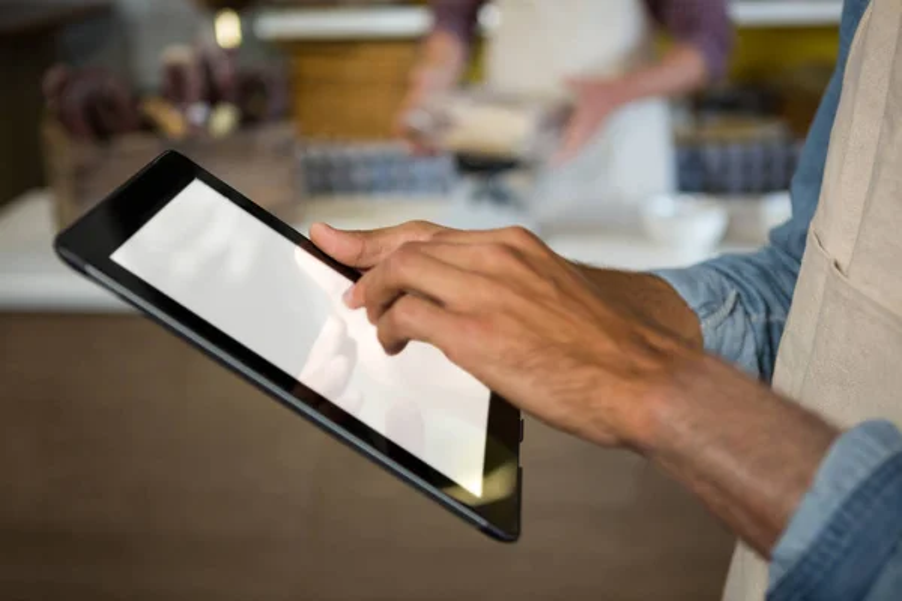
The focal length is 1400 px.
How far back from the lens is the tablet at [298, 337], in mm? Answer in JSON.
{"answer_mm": 610}

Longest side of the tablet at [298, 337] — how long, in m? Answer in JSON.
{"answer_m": 0.220}

